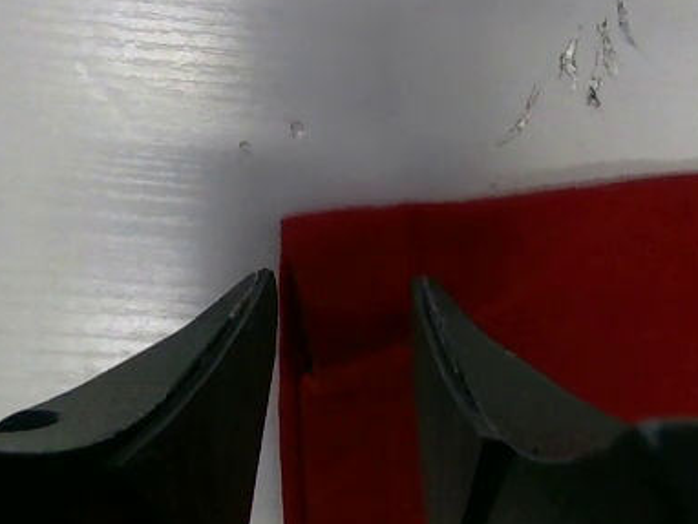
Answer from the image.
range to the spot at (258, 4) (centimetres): 15.3
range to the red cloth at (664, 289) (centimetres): 17.3
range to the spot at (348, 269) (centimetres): 16.7
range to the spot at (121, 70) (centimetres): 15.5
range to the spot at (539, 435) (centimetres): 7.0
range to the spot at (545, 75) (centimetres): 16.1
